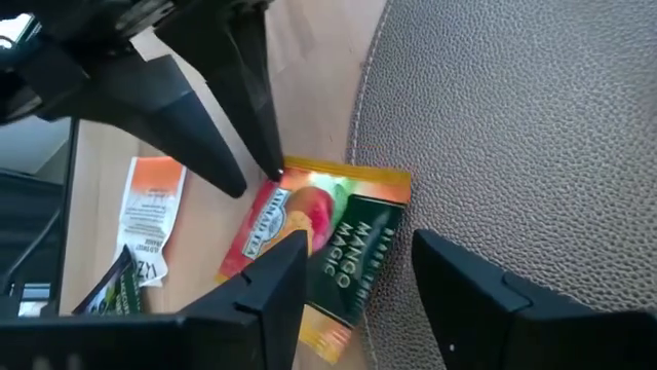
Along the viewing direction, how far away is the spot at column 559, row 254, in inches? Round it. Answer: I'd estimate 3 in.
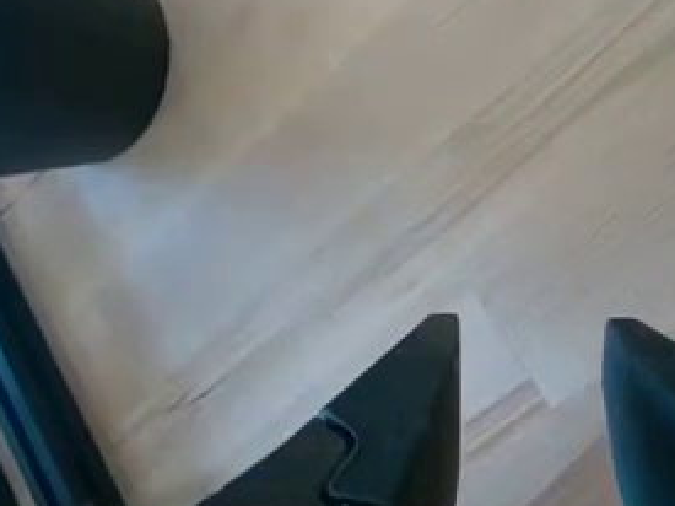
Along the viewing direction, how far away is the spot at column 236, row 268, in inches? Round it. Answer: I'd estimate 12 in.
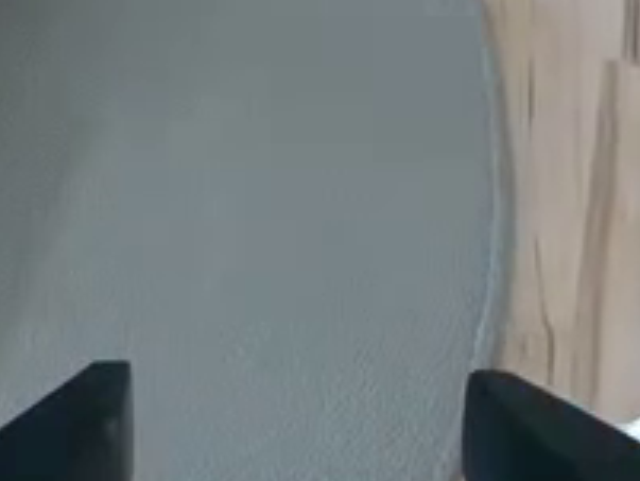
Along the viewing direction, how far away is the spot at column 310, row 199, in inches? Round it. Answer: I'd estimate 9 in.
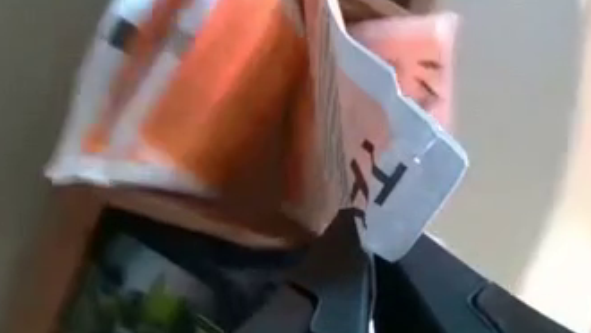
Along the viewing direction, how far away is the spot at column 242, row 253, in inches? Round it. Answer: I'd estimate 6 in.
